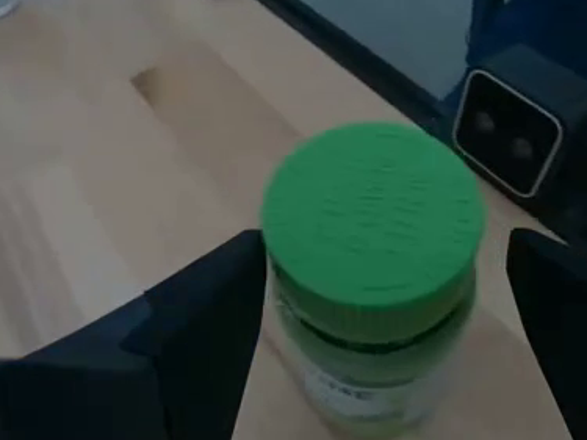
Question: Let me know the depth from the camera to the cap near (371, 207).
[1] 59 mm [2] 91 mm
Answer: [2]

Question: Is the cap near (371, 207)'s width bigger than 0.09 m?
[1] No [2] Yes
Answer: [1]

